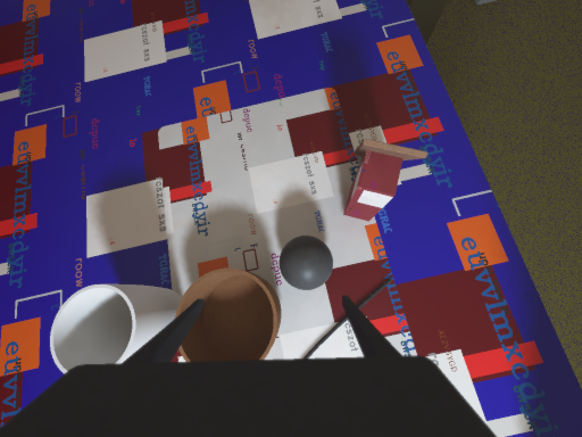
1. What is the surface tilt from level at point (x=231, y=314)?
Approximately 0°
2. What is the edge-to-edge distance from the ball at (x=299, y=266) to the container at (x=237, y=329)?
Approximately 0.02m
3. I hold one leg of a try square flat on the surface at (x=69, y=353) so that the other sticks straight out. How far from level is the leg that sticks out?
Approximately 1°
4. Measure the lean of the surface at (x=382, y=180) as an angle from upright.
Approximately 90°
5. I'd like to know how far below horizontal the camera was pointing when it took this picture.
Approximately 76°
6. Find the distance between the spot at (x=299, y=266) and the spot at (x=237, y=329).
Approximately 0.14m
